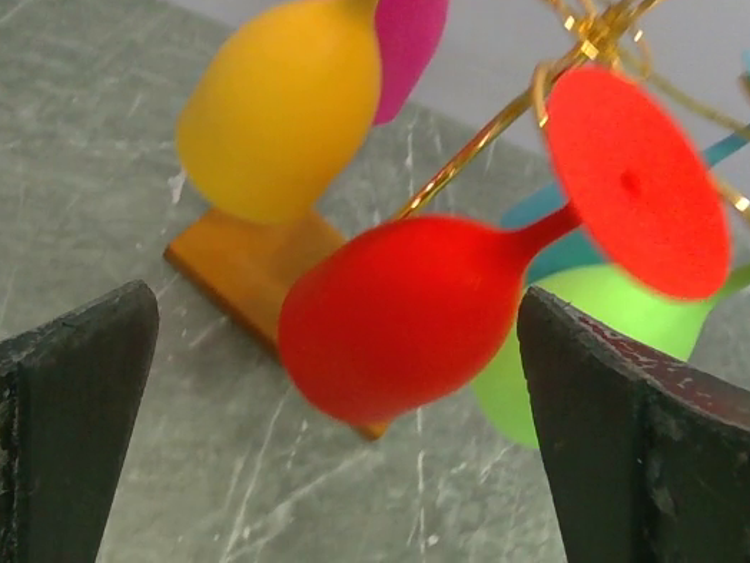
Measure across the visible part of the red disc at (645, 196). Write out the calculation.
Physical size ≈ 7.2 cm
Edge pixels: (574, 69), (701, 297)
Size in pixels = √((701 - 574)² + (297 - 69)²) = 261 px
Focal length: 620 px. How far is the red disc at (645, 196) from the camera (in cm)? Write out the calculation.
Depth = focal length · physical size / size in pixels = 620 · 7.2 / 261 = 17.1 cm
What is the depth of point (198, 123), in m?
0.287
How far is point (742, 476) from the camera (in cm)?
6.2
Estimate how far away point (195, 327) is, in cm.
44.9
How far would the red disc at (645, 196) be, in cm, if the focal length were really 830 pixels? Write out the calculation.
Depth = focal length · physical size / size in pixels = 830 · 7.2 / 261 = 22.9 cm
